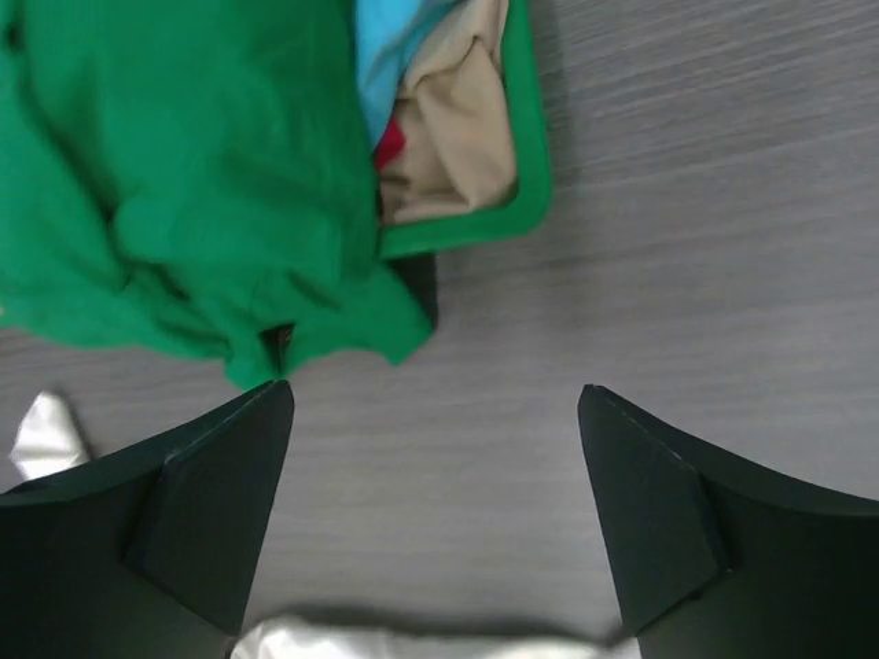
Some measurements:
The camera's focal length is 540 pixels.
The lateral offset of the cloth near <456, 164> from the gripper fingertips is 0.8 cm right.
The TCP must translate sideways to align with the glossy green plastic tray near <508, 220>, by 2.8 cm right.
